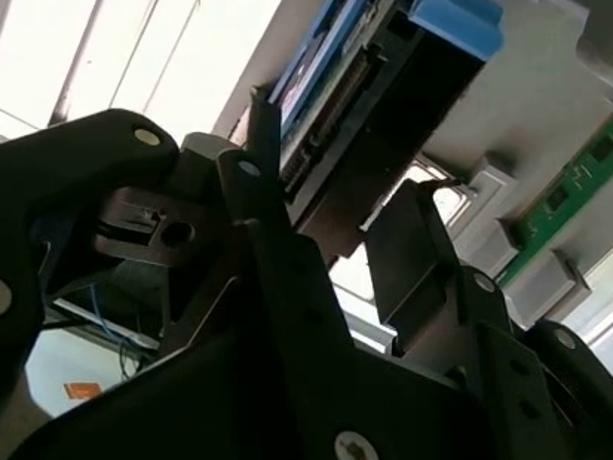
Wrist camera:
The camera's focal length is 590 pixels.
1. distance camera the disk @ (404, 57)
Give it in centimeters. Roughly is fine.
12 cm
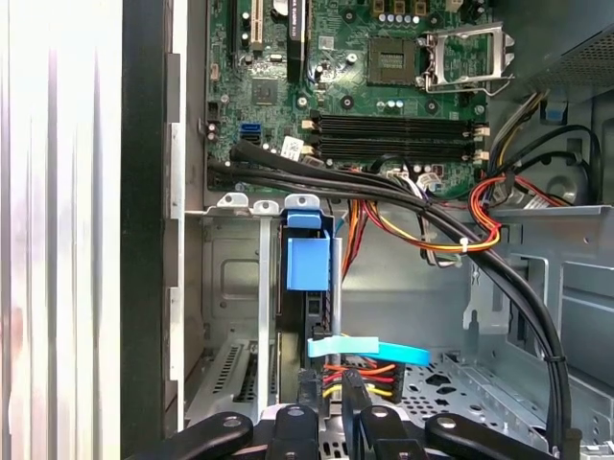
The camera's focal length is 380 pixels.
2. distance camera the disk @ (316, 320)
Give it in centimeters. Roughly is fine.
20 cm
